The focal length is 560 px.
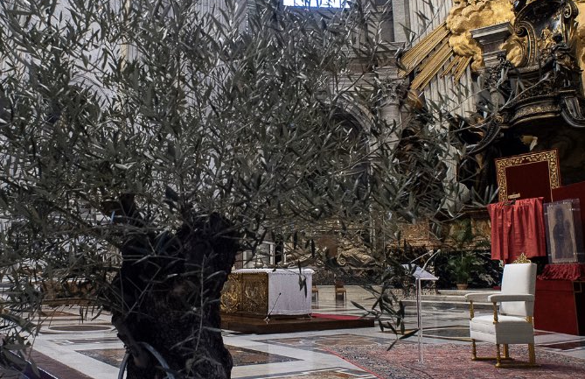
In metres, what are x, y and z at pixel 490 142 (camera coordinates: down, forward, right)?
(-0.92, 11.13, 3.71)

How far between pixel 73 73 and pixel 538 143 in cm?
1175

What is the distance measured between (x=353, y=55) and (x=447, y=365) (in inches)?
138

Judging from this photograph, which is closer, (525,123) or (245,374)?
(245,374)

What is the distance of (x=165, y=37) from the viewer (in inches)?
44.9

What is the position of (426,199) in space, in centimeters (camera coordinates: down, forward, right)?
(2, 136, 31)

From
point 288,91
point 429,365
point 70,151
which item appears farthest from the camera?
point 429,365

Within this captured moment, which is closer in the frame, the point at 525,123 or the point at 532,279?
the point at 532,279

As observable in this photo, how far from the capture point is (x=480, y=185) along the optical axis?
37.6 ft

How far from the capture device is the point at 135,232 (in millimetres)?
1009

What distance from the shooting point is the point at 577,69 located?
35.6ft

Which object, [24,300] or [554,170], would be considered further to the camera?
[554,170]

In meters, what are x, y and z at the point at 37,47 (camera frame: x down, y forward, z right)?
(-0.28, 1.03, -0.50)

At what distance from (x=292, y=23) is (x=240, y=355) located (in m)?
3.74

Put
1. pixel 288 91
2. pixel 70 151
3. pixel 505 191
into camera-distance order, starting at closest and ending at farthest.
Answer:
pixel 70 151 → pixel 288 91 → pixel 505 191

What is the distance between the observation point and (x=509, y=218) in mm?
8080

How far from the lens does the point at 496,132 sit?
1115 cm

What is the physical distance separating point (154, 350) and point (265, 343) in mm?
4558

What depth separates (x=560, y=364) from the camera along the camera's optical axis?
14.5ft

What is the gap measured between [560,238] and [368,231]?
19.6 feet

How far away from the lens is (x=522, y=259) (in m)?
5.73

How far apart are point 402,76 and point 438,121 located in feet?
0.83

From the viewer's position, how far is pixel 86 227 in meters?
1.00
